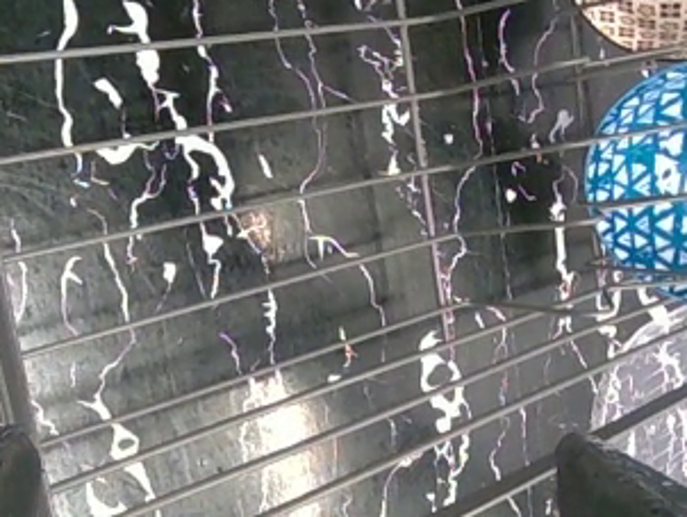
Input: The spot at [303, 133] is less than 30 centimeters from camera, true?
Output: nope
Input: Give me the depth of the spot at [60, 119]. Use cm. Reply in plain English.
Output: About 30.8 centimeters.
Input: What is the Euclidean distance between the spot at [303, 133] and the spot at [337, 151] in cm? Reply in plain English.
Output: The distance is about 1.9 centimeters.
